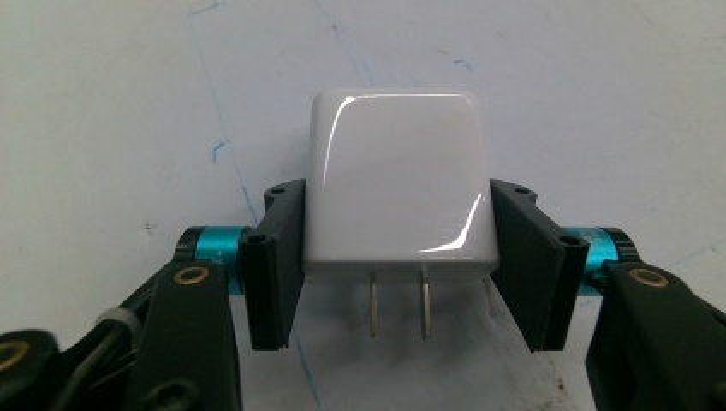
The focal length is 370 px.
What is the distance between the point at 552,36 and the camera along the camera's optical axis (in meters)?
0.144

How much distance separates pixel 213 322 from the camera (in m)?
0.057

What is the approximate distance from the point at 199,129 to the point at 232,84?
2.2cm

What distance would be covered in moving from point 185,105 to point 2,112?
69 mm

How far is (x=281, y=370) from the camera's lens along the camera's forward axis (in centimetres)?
10.2

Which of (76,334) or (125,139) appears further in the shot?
(125,139)

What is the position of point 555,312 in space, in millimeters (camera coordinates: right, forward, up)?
(36, 70, -20)

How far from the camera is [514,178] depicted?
0.121m

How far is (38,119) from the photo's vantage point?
0.448 ft

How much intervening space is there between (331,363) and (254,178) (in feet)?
0.208

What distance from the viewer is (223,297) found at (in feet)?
0.205

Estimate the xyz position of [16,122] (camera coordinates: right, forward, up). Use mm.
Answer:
(-128, 136, 31)

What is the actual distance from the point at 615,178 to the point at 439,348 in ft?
0.262

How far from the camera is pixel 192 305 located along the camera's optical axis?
0.060m

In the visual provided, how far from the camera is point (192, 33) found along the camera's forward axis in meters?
0.151

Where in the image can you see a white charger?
(399, 194)

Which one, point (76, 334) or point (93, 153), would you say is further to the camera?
point (93, 153)
